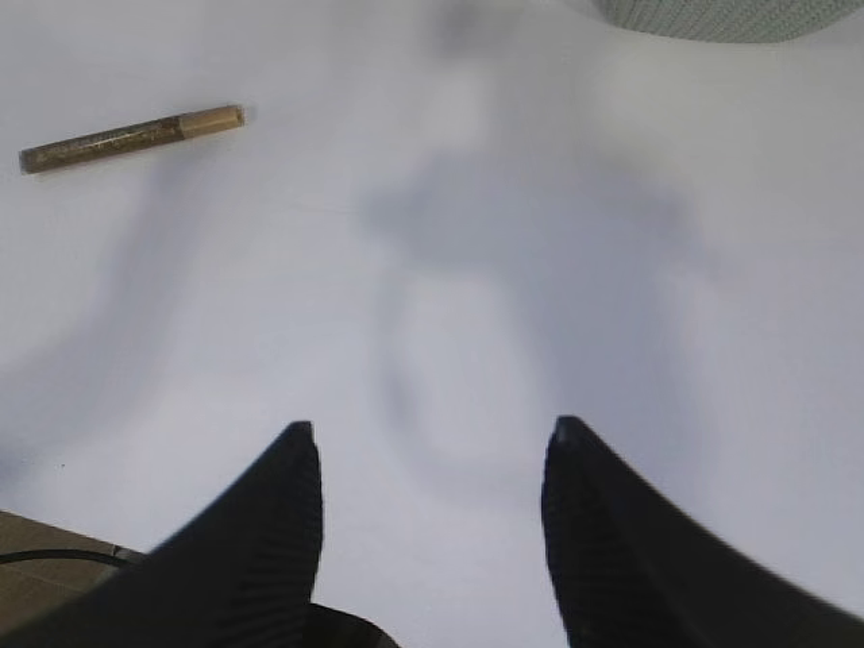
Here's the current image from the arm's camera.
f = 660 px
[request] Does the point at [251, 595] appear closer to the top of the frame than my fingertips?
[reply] no
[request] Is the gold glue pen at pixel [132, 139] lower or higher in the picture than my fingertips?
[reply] higher
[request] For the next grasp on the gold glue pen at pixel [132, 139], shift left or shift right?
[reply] left
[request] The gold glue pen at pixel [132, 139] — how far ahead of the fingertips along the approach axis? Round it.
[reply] 28 cm
